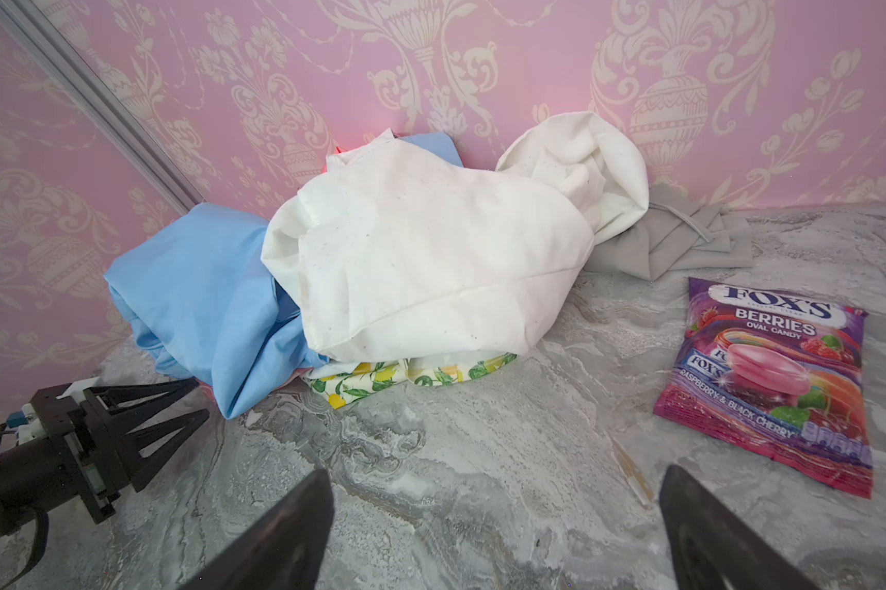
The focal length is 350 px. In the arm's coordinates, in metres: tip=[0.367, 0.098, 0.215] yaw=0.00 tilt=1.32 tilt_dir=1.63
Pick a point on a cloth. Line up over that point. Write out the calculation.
Cloth: pixel (207, 309)
Where the gripper would land: below the picture
Error right in the picture ≈ -0.300 m
Error up in the picture ≈ 0.205 m
Picture right, in the arm's axes = (cos(yaw), sin(yaw)) = (cos(0.00), sin(0.00)) = (1.000, 0.000)
Picture up, in the arm's axes = (-sin(yaw), cos(yaw)) = (0.000, 1.000)
Move = error right · picture right + error up · picture up = -0.300 · (1.000, 0.000) + 0.205 · (0.000, 1.000) = (-0.300, 0.205) m
New position = tip + move = (0.367, 0.098) + (-0.300, 0.205) = (0.067, 0.303) m
Length of the move = √((-0.300)² + 0.205²) = 0.363 m
Lined up already (within 0.02 m)? 0.363 ≥ 0.02, so no
